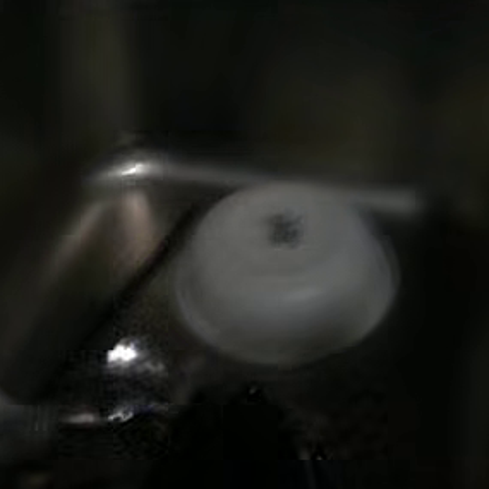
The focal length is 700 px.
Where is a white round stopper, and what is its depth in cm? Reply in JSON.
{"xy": [285, 275], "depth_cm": 44.6}
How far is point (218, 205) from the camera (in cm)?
49.8
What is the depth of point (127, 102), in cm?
51.2
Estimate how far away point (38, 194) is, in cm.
50.0
